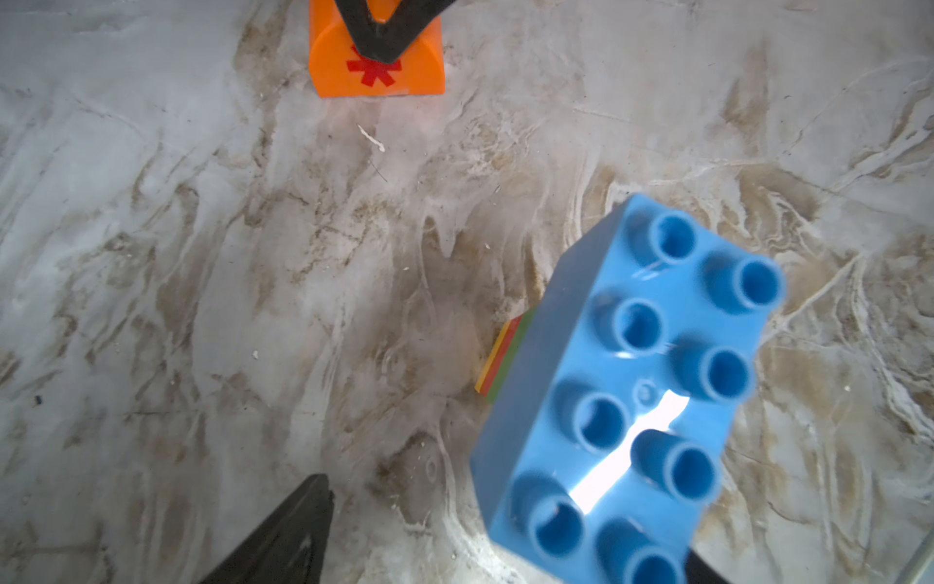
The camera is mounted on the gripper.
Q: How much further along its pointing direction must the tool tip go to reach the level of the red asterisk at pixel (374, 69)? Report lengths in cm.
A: About 11.7 centimetres.
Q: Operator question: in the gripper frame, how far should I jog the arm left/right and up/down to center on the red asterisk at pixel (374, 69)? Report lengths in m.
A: Move 0.040 metres left and 0.110 metres up.
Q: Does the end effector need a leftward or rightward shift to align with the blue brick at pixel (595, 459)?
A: Should be right.
